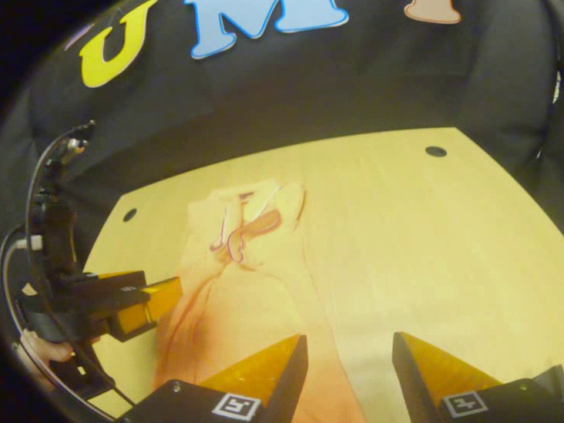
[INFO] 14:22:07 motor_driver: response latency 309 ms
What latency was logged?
309 ms
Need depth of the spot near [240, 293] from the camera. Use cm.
About 34.6 centimeters.
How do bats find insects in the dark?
Many bats use echolocation, making calls and listening for the echoes.
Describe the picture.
A fisheye view shows gripper fingers over a pale wooden table with a peach-orange item lying on it, and a black backdrop with colorful letters behind.
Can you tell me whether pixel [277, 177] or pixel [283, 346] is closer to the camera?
Pixel [283, 346].
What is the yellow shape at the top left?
A letter U
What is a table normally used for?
It gives a flat surface for working, eating or putting things on.
